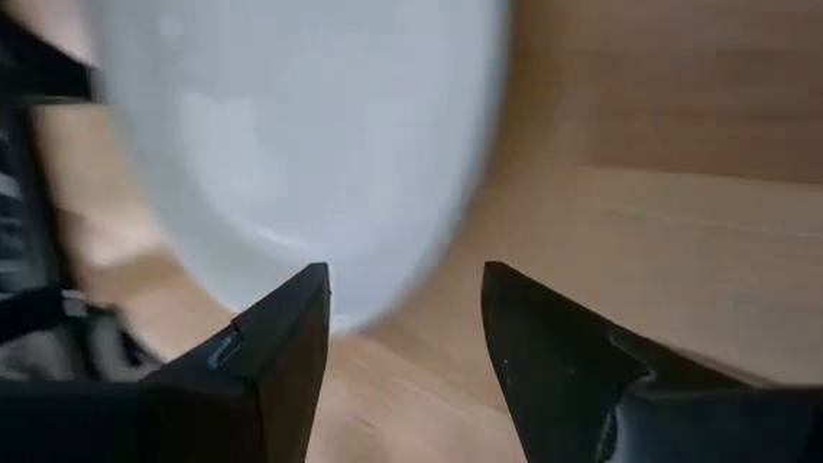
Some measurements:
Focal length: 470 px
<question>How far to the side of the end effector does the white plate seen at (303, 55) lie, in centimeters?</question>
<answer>3.6 cm to the left, more or less.</answer>
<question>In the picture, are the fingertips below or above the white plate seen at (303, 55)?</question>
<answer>In the picture, the fingertips are below the white plate seen at (303, 55).</answer>
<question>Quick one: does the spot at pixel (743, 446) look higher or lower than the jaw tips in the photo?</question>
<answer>In the photo, the spot at pixel (743, 446) appears lower than the jaw tips.</answer>
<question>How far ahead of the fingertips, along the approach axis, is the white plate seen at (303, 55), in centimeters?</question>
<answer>Roughly 9.3 cm ahead of the tips.</answer>
